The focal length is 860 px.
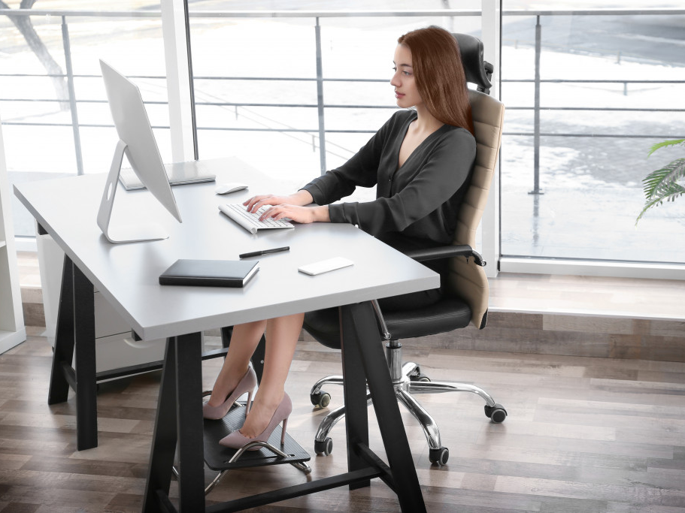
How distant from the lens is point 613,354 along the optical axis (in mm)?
3304

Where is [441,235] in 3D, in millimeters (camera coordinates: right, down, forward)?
(294, -63, 2571)

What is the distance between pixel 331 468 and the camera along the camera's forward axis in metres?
2.58

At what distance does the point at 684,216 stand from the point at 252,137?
194 cm

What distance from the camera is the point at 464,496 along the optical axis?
7.89ft

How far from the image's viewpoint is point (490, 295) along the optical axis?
358cm

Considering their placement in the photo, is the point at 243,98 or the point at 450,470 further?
the point at 243,98

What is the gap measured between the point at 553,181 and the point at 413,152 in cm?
137

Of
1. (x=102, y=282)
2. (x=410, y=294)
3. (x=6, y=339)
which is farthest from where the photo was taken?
(x=6, y=339)

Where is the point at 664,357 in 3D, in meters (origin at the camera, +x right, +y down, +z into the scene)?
(1.22, 0.38, 3.26)

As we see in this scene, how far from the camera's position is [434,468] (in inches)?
101

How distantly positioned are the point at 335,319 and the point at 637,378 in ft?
4.37

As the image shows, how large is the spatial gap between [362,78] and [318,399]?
4.97 feet

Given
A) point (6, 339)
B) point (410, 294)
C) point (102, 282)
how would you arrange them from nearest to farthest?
1. point (102, 282)
2. point (410, 294)
3. point (6, 339)

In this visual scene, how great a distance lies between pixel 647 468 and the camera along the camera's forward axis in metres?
2.50

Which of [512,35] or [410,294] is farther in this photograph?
[512,35]

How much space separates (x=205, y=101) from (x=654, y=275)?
7.02 ft

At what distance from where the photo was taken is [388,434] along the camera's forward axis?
214 centimetres

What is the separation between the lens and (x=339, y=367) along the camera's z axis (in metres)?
3.33

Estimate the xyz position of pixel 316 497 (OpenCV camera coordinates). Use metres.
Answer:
(-0.07, 0.68, 2.43)

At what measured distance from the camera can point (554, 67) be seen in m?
3.60

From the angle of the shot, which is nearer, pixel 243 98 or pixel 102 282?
pixel 102 282

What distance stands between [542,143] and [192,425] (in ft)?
7.62
